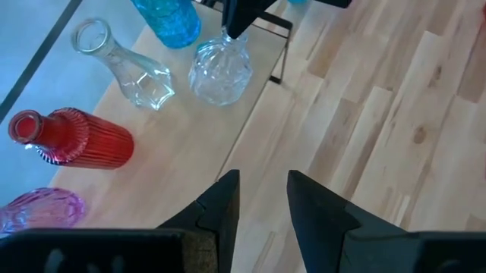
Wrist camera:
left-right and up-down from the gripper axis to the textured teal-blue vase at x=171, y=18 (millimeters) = left by 97; up by 90
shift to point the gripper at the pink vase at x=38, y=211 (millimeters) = left by 224; down by 101
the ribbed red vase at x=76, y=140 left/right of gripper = left
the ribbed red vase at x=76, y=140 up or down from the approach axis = down
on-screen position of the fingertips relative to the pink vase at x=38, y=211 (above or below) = above
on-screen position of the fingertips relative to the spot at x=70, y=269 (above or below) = above
